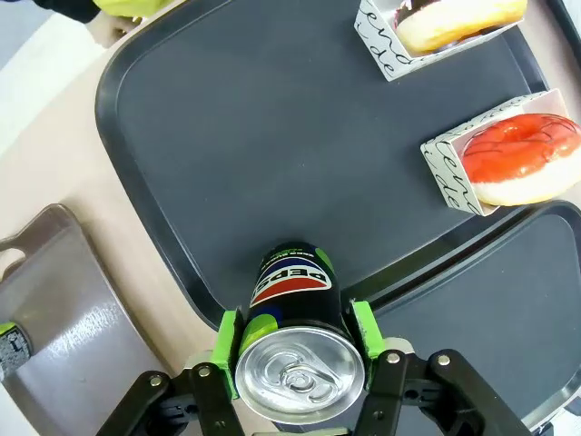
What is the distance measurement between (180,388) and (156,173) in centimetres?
17.8

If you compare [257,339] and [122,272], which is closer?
[257,339]

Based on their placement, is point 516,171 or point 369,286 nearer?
point 516,171

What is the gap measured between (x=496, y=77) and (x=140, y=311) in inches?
13.91

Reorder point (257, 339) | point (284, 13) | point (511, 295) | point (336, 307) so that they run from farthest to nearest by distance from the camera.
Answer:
point (511, 295)
point (284, 13)
point (336, 307)
point (257, 339)

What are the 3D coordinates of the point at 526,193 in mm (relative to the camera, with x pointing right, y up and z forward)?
(126, 15, 143)

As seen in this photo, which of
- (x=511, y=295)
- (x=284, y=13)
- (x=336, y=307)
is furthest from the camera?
(x=511, y=295)

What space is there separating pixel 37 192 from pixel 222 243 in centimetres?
19.1

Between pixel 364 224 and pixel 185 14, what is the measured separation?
0.695 feet

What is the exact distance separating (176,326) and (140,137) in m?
0.156

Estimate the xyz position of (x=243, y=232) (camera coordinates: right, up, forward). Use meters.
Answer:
(-0.034, -0.008, 0.239)

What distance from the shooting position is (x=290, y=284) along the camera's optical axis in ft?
0.468

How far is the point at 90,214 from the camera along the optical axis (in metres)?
0.243

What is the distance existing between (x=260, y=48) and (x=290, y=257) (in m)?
0.152

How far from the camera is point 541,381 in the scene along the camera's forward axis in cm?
25.4

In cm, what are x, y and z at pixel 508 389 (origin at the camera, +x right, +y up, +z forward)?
(22.7, -17.3, 25.5)

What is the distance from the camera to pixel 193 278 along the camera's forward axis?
24.4cm

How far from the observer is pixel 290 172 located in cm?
23.1

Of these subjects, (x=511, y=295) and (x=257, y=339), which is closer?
(x=257, y=339)

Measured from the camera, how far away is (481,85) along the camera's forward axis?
0.696ft

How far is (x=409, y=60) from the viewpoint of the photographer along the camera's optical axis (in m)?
0.167

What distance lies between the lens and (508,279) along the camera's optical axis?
23.6 cm

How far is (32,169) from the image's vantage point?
24.0 centimetres
